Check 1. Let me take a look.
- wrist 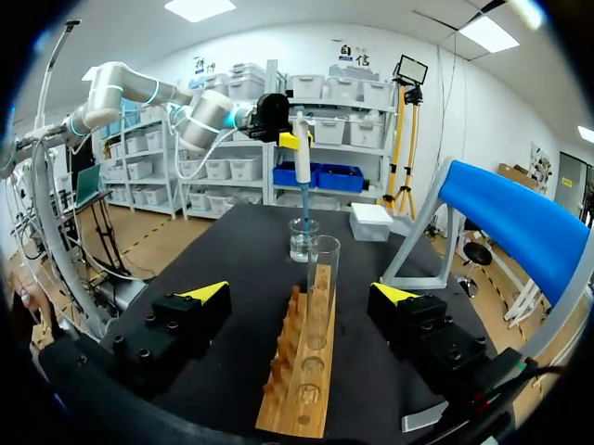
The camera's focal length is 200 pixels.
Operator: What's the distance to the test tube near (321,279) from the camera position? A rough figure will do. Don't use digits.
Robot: Thirteen centimetres.
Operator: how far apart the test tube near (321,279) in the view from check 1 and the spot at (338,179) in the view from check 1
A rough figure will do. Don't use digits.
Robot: One hundred sixty-six centimetres.
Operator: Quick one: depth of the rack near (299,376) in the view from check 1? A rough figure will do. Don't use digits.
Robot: Thirteen centimetres.
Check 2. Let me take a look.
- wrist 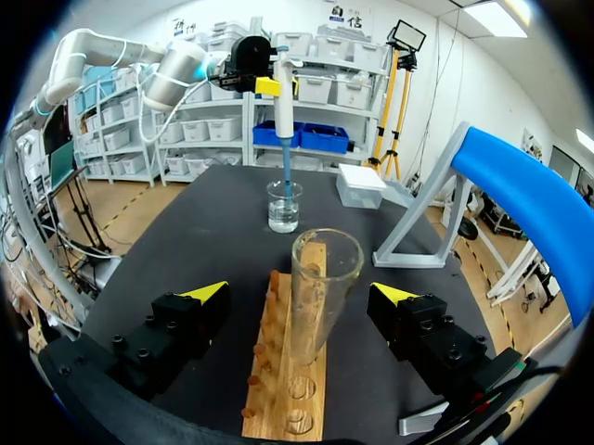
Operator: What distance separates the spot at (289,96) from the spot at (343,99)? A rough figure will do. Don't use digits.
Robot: One hundred forty-four centimetres.
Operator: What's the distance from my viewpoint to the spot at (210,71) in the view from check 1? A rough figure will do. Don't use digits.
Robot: One hundred ninety-three centimetres.
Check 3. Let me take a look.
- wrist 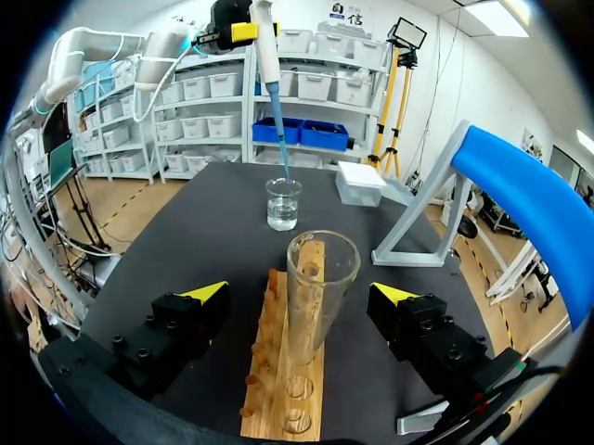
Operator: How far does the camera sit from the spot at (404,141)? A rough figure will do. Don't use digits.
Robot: Two hundred four centimetres.
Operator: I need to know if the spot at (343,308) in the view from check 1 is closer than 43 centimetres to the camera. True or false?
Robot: True.
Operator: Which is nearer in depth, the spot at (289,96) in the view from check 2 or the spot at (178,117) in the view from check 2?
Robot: The spot at (289,96) in the view from check 2.
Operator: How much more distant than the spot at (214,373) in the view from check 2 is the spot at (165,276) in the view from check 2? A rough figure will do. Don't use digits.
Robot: Ten centimetres.
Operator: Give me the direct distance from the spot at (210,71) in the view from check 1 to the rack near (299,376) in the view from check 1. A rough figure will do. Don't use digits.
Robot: Three hundred six centimetres.
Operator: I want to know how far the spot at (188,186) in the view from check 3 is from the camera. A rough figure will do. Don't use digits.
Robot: Forty-nine centimetres.
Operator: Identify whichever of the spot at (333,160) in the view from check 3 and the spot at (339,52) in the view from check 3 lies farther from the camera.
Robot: The spot at (333,160) in the view from check 3.
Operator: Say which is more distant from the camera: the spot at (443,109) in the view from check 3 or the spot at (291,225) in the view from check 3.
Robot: The spot at (443,109) in the view from check 3.
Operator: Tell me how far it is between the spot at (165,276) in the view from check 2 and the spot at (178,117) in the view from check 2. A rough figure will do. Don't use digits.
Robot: Two hundred sixty-four centimetres.
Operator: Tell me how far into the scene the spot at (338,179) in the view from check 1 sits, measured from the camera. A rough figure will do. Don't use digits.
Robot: One hundred seventy-one centimetres.
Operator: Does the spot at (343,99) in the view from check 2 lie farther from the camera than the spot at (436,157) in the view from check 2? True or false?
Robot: False.
